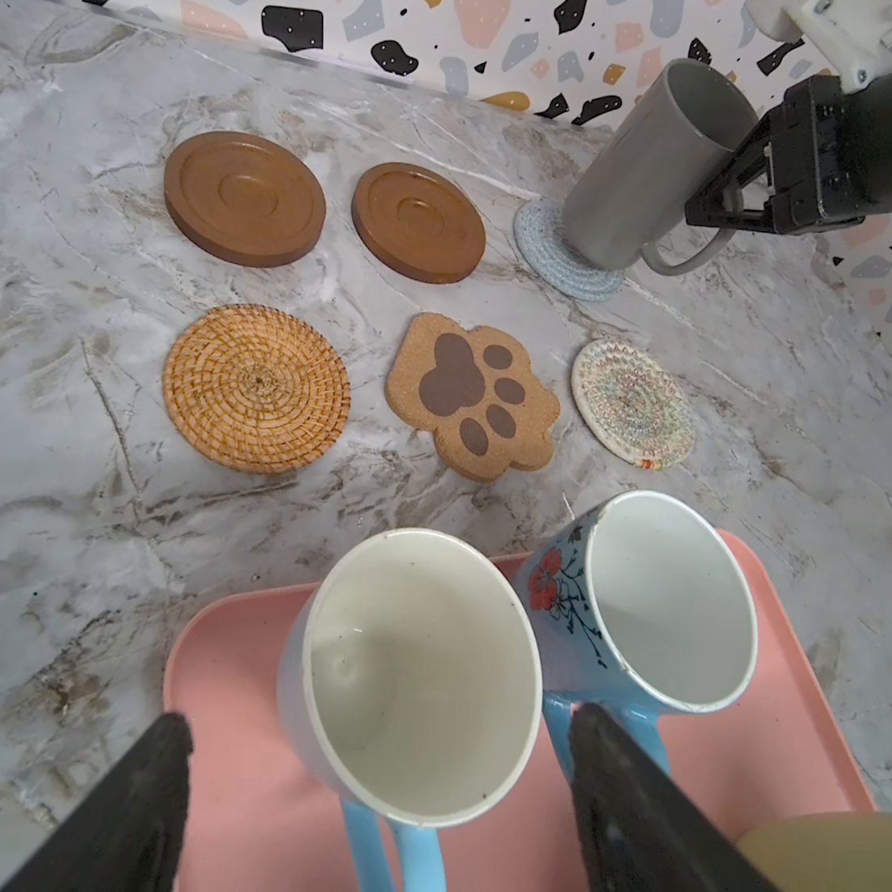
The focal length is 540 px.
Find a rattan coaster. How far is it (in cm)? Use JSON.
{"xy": [256, 385], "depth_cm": 31.1}
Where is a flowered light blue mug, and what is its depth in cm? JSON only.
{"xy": [636, 593], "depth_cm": 26.0}
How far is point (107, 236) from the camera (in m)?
0.329
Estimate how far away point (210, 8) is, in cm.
46.6
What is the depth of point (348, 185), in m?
0.421
